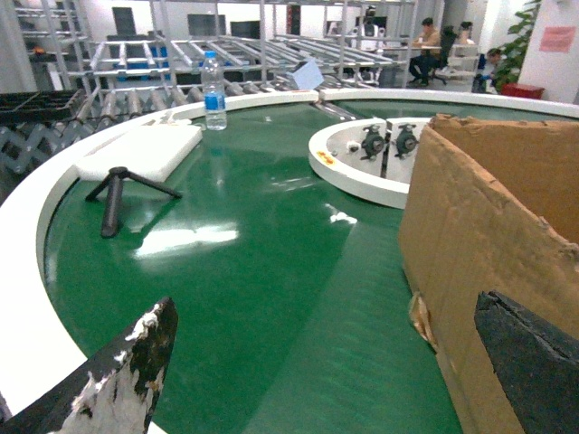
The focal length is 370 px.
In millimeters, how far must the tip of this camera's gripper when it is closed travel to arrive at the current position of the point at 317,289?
362

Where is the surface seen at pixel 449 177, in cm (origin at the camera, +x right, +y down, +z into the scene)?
(13.1, -4.3, 32.1)

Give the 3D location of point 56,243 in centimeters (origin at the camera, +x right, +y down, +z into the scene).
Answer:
(-36.0, 2.6, 54.1)

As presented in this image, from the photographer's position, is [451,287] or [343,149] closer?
[451,287]

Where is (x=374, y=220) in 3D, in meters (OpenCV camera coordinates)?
(0.126, -0.010, 0.616)

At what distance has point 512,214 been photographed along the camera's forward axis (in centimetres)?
22.4

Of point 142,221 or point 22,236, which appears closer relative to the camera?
point 22,236

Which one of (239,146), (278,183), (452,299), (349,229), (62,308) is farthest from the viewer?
(239,146)

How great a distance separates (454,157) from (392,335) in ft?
0.638

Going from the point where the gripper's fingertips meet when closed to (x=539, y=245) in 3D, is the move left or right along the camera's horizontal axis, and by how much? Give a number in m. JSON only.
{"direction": "right", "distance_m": 0.120}

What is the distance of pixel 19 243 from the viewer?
47.1 cm

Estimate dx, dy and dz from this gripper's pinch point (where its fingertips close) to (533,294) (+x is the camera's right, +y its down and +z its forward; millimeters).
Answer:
(119, 15, 100)

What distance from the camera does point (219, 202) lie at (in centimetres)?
67.3

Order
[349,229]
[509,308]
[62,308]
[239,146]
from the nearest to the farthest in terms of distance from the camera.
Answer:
[509,308] < [62,308] < [349,229] < [239,146]

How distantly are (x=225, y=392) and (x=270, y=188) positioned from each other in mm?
464

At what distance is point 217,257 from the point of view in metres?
0.518

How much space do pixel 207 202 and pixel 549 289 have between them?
1.883 ft

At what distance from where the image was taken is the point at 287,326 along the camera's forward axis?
40.1 centimetres

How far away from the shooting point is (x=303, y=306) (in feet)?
1.416

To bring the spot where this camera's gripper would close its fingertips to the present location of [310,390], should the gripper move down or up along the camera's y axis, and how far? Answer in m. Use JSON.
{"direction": "down", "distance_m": 0.126}

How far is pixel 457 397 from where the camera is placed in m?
0.310

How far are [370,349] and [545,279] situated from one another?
216 millimetres

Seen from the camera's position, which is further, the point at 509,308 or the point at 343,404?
the point at 343,404

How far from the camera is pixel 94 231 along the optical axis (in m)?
0.574

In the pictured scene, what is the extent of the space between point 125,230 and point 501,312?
1.937 ft

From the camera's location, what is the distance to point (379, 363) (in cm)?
35.8
